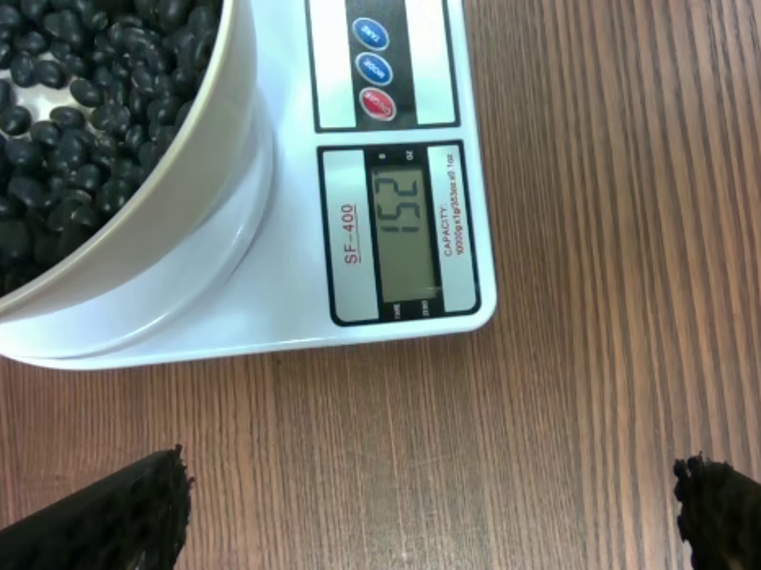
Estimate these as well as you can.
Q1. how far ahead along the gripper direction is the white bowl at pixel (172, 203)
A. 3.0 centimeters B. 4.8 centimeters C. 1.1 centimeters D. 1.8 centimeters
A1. B

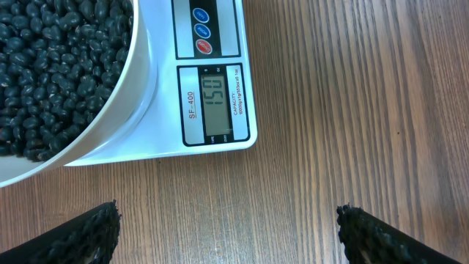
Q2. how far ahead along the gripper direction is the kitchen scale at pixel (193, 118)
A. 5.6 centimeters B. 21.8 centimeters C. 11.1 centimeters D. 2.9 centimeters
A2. C

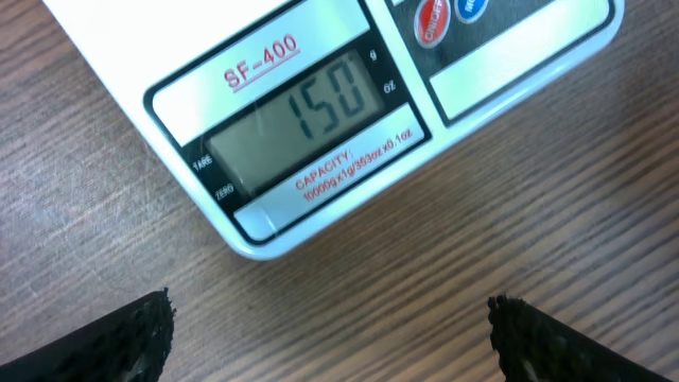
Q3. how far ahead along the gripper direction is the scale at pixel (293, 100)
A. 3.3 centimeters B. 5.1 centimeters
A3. A

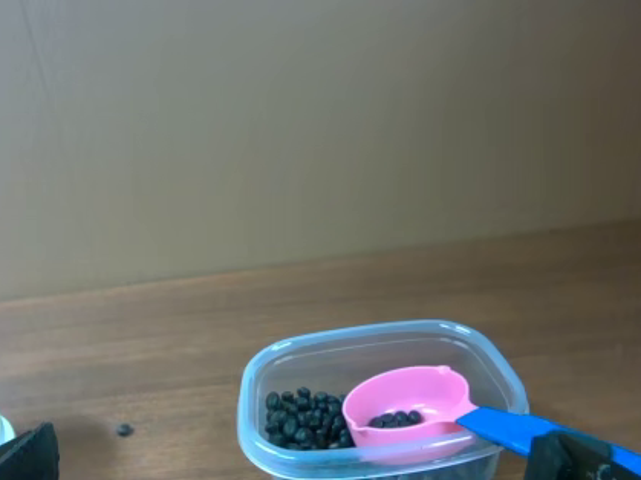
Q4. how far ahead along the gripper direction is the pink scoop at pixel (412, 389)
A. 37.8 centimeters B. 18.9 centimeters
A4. B

